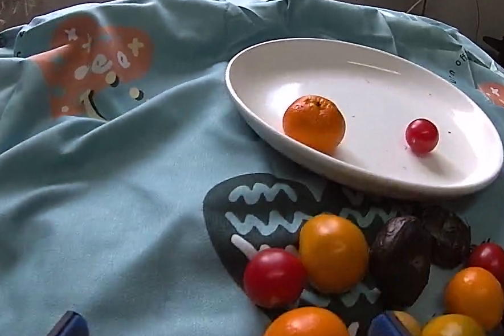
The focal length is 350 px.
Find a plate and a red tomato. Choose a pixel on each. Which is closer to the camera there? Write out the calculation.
Plate: at (377, 90), depth: about 33.0 cm
Red tomato: at (273, 275), depth: about 16.1 cm
Compare the depths: 16.1 < 33.0
Closer: red tomato
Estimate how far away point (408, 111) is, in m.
0.305
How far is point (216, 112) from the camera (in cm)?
27.6
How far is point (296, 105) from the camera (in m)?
0.231
